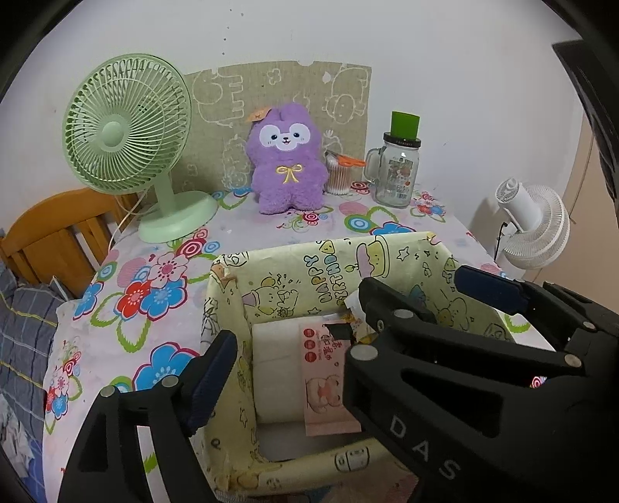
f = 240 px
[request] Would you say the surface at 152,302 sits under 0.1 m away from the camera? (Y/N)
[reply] N
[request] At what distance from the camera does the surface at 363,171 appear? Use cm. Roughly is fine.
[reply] around 52 cm
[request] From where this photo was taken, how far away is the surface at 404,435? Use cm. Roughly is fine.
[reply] around 5 cm
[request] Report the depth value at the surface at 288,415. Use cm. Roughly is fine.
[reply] around 15 cm
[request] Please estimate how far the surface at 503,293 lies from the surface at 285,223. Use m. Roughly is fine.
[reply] around 0.34 m
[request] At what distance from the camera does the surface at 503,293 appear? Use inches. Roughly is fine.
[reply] around 4 in
